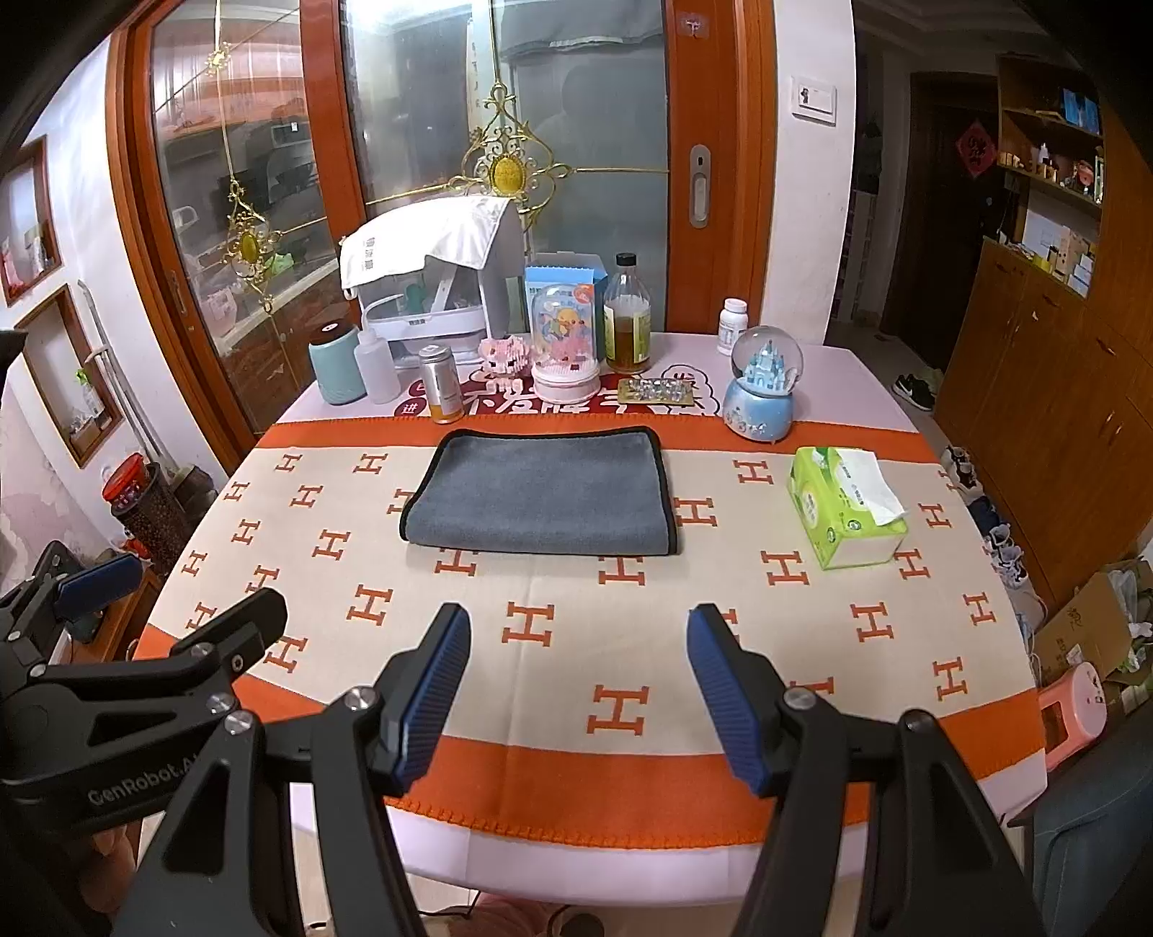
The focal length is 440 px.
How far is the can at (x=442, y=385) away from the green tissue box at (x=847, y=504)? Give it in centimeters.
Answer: Approximately 54.8 cm
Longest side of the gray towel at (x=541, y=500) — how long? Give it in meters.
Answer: Approximately 0.303 m
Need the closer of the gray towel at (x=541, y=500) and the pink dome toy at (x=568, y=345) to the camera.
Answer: The gray towel
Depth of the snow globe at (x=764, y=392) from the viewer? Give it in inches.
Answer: Approximately 20.9 in
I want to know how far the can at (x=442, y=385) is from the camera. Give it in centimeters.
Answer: Approximately 60.5 cm
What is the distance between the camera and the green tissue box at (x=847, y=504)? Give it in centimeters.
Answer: Approximately 40.1 cm
